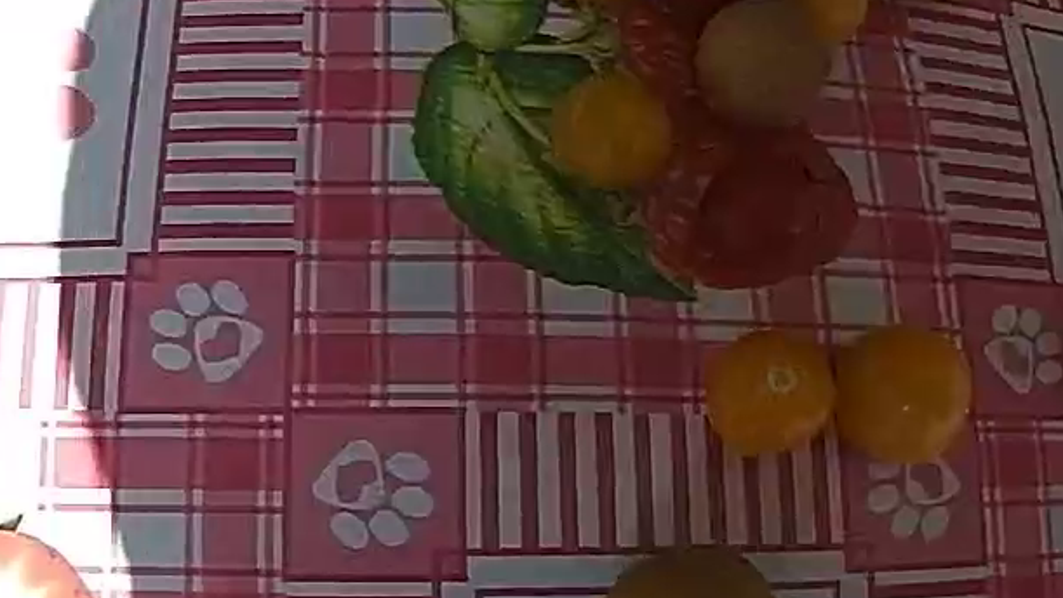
In standard image coordinates, is the x value of the small yellow-orange round fruit located at <900, 378> less than half the image width?
[A] no
[B] yes
Answer: [A] no
To keep the small yellow-orange round fruit located at <900, 378> in view, which half of the photo should you cover, the left or right?
[A] left
[B] right
Answer: [A] left
